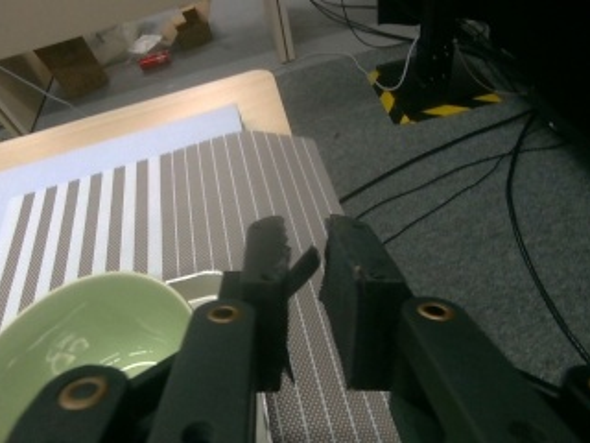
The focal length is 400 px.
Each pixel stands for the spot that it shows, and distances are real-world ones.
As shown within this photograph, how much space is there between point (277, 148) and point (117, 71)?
6.265 feet

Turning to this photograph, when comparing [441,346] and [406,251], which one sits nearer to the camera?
[441,346]

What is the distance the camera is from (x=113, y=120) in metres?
0.45

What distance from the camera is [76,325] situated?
0.21 meters

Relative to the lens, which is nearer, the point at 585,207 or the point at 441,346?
the point at 441,346

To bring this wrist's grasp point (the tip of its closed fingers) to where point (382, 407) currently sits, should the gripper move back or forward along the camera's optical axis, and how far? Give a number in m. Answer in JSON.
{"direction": "forward", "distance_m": 0.112}

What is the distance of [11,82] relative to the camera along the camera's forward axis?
5.398ft

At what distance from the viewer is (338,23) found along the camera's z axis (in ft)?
6.05

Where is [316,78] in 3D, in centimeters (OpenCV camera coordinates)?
(8.2, -56.5, 159.5)

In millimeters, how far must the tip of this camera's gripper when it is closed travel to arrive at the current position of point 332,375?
143

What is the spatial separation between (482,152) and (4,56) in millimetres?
1724

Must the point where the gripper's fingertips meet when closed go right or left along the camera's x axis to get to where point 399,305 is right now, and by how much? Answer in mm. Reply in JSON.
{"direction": "right", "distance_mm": 18}

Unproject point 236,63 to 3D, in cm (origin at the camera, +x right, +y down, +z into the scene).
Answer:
(-26.1, -70.5, 178.0)

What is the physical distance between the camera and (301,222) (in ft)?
1.01

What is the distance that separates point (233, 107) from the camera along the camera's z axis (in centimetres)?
39.4

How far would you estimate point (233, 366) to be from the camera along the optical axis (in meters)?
0.06

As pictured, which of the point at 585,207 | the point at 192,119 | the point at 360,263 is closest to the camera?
the point at 360,263

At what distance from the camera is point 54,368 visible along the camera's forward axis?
210 mm

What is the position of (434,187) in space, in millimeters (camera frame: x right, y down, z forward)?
(392, -96, 1161)

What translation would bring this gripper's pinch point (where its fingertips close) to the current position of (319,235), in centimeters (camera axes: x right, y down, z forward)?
(1.7, 0.4, 19.3)

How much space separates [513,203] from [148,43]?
1829 mm

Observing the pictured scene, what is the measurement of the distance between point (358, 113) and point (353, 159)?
23.1 centimetres

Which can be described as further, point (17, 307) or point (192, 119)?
point (192, 119)

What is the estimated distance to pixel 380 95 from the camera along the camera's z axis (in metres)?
1.46

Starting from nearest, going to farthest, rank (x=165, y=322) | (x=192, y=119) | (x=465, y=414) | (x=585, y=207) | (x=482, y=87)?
(x=465, y=414)
(x=165, y=322)
(x=192, y=119)
(x=585, y=207)
(x=482, y=87)

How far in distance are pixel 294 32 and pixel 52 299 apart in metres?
1.91

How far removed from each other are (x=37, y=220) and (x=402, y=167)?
105.7 centimetres
